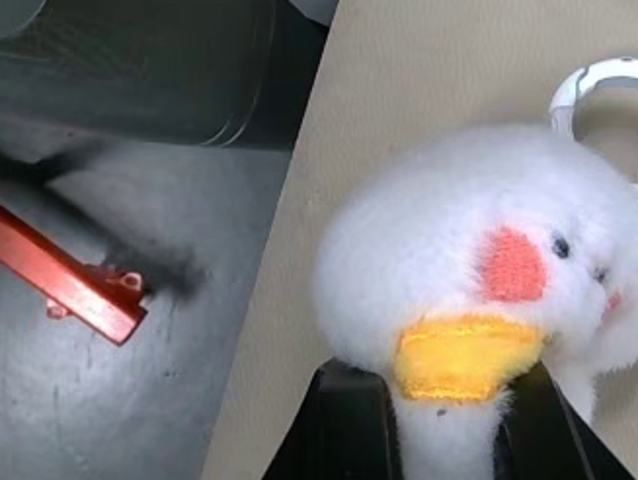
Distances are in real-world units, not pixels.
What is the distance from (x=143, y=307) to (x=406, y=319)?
77.8 centimetres

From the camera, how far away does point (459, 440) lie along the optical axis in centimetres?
7.3

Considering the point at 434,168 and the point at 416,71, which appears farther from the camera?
the point at 416,71

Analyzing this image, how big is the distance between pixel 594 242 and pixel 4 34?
0.180m

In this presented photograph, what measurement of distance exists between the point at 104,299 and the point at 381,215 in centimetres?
75.8

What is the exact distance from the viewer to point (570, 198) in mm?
87

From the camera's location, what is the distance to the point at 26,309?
859 millimetres

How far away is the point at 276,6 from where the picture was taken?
33.0 cm

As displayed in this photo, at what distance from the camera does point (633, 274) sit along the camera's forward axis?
0.092 meters

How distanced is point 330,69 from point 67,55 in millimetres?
124

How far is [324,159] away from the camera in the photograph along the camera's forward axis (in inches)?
5.38

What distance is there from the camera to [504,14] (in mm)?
134

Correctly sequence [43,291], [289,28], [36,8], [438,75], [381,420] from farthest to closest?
[43,291] > [289,28] > [36,8] > [438,75] > [381,420]

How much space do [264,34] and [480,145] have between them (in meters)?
0.237

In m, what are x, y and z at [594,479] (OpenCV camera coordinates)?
(0.025, 0.021, 0.067)

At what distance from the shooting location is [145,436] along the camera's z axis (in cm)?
85.2

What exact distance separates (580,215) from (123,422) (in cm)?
83.1

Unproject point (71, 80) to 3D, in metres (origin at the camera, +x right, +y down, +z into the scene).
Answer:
(-0.075, -0.048, 0.241)

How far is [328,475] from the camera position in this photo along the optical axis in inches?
2.62

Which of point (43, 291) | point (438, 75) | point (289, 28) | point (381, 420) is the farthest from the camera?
point (43, 291)

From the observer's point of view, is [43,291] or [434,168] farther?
[43,291]

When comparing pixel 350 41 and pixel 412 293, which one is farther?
pixel 350 41

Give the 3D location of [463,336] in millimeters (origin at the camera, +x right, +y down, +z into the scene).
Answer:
(14, 10, 76)
